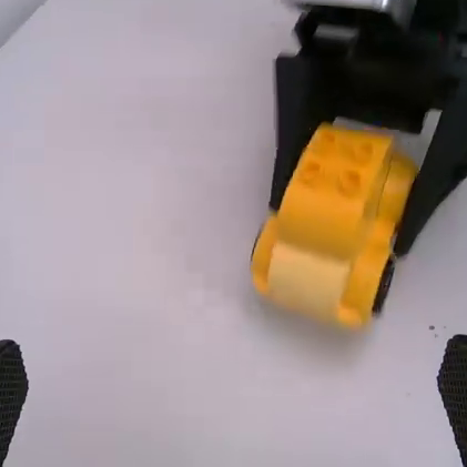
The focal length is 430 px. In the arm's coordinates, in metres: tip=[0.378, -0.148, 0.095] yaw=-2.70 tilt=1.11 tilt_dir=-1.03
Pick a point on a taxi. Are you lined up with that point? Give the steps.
Taxi: at (330, 225)
Where the gripper would land, going straight down: (288, 445)
Error right in the picture: about 0.028 m
Error up in the picture: about 0.065 m
Picture right, in the arm's axes = (cos(yaw), sin(yaw)) = (cos(-2.70), sin(-2.70)) = (-0.904, -0.427)
Picture up, in the arm's axes = (-sin(yaw), cos(yaw)) = (0.427, -0.904)
Move = error right * picture right + error up * picture up = 0.028 * (-0.904, -0.427) + 0.065 * (0.427, -0.904) = (0.002, -0.071) m
New position = tip + move = (0.378, -0.148) + (0.002, -0.071) = (0.380, -0.219) m
Length of the move = sqrt(0.002^2 + (-0.071)^2) = 0.071 m
Lined up (within 0.02 m)? 0.071 >= 0.02, so no
